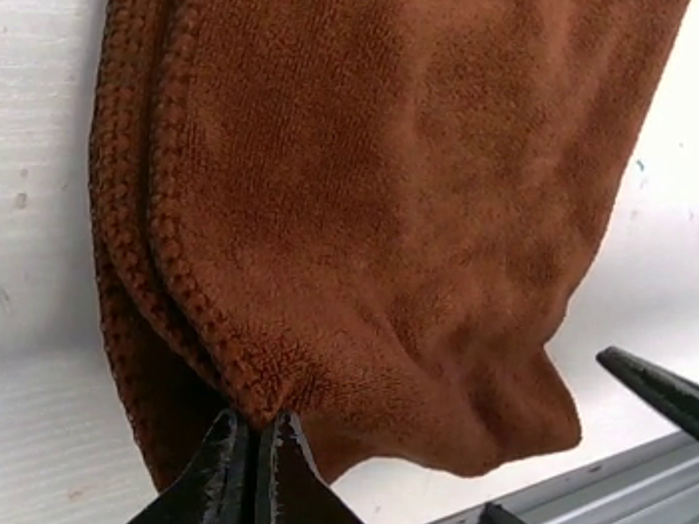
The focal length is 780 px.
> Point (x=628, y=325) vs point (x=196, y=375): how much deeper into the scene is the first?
12.9 centimeters
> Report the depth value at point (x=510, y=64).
19.2 centimeters
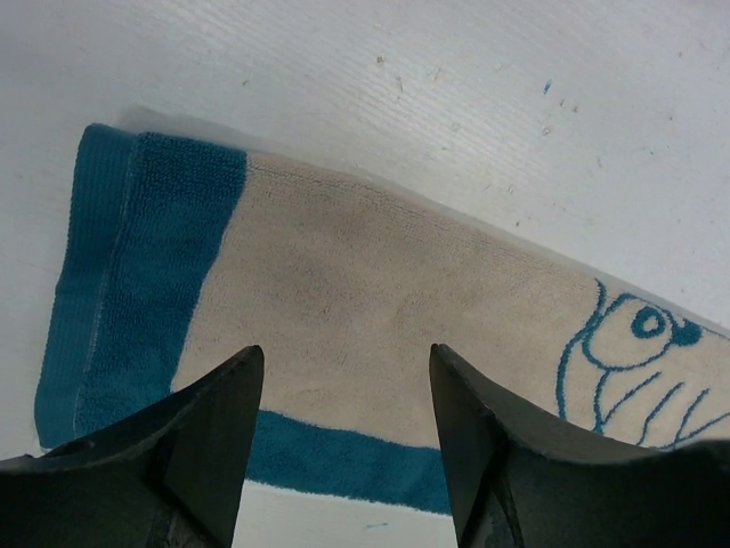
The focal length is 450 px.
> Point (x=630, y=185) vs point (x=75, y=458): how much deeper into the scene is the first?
16.0 centimeters
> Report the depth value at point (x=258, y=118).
18.2 centimeters
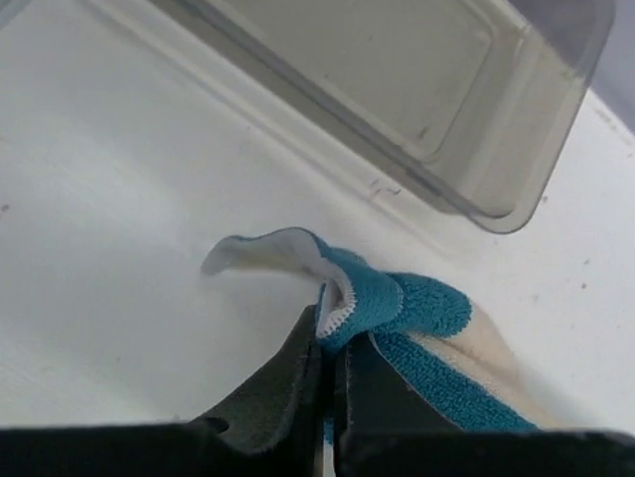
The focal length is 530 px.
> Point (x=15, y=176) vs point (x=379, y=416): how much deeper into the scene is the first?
31.2 centimeters
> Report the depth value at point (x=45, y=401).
38.3 centimeters
